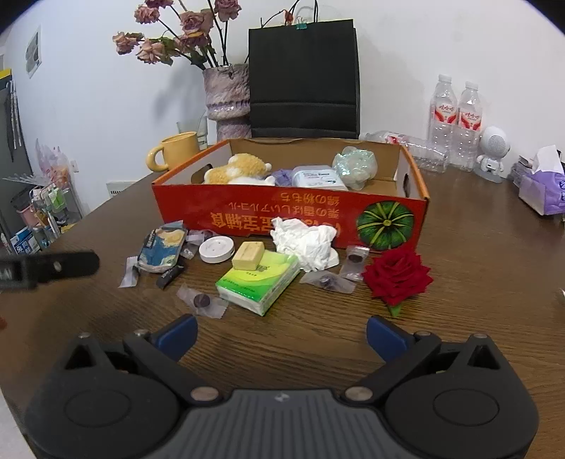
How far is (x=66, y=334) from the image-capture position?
0.205 metres

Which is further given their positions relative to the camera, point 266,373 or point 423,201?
point 423,201

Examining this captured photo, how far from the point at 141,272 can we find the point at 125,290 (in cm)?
3.1

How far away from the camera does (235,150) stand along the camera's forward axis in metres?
0.488

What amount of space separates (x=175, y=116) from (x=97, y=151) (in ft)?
2.139

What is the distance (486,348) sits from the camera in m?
0.068

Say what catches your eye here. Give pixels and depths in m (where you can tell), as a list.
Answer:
- tissue box [542,188]
- mug [175,150]: 0.554 m

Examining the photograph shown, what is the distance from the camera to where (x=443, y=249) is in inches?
10.89

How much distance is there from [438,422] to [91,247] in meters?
0.456

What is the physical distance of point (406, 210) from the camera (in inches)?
9.17

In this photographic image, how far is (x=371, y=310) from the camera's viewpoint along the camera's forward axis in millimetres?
217

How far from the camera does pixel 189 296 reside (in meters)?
0.239

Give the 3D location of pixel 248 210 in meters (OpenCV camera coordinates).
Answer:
(-0.039, -0.049, 0.291)

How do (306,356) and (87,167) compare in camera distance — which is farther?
(87,167)

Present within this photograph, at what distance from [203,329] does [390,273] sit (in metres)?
0.167

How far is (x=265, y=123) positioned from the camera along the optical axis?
0.577 m

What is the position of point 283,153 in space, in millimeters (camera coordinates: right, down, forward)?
(1, -189, 466)

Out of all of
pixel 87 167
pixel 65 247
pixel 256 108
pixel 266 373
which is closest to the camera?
pixel 266 373
